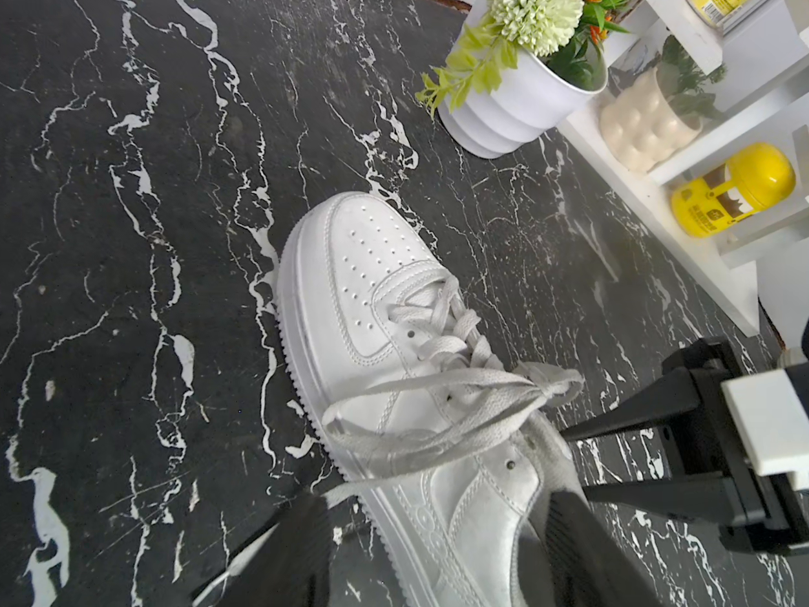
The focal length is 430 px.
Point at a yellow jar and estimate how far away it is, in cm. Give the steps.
Location: (751, 180)
Opposite edges: (720, 165), (746, 217)
Apparent span = √((746 − 720)² + (217 − 165)²) = 58 px
Real span ≈ 6.6 cm
Depth = focal length × real span ÷ apparent span = 430 × 6.6 ÷ 58 = 48.9 cm
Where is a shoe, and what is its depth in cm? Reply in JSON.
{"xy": [437, 436], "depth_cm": 20.4}
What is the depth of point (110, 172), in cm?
24.3
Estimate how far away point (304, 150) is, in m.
0.317
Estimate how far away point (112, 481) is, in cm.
19.5
